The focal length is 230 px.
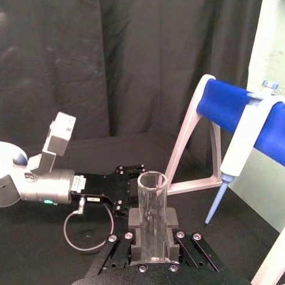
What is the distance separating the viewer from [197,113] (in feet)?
1.568

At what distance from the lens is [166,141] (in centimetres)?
81.9

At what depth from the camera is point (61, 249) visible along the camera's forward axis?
1.341 ft

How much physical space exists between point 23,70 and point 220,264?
2.333ft

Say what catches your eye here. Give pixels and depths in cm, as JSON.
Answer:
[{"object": "tube", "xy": [152, 201], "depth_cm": 13.3}]

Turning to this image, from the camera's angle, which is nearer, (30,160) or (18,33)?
(30,160)

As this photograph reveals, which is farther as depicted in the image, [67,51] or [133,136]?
[133,136]

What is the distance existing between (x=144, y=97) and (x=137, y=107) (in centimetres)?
4.3

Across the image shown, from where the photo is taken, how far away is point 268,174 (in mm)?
840

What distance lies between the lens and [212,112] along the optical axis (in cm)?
43.4

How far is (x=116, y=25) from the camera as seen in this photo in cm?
68.1

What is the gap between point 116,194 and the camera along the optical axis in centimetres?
38.3

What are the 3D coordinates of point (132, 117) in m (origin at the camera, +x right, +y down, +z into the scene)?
(-0.035, -0.091, 0.840)

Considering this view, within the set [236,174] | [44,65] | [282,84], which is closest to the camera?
[236,174]

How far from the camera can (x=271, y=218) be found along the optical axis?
34.09 inches

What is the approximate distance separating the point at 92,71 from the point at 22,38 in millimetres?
208

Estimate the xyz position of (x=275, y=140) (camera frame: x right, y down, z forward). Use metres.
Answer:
(0.174, -0.003, 0.311)

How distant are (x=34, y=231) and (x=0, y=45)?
1.628ft
